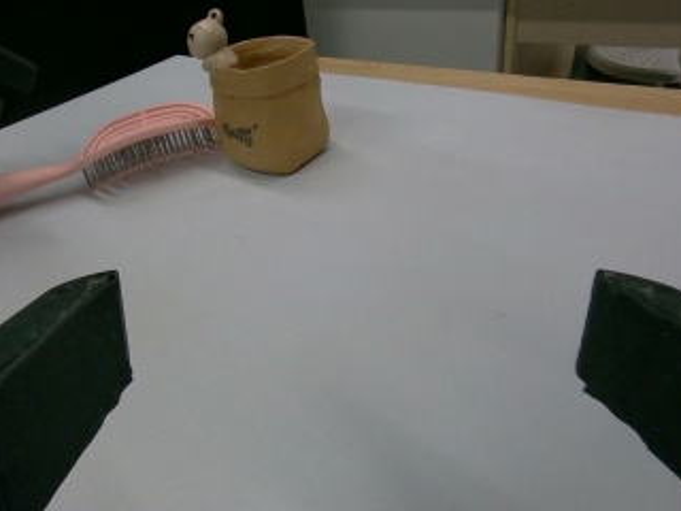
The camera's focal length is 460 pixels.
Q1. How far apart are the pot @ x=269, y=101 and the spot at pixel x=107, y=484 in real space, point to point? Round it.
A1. roughly 23 centimetres

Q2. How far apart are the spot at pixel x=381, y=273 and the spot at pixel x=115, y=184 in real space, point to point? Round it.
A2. roughly 24 centimetres

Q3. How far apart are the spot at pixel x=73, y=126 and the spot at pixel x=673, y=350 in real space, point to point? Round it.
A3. roughly 56 centimetres

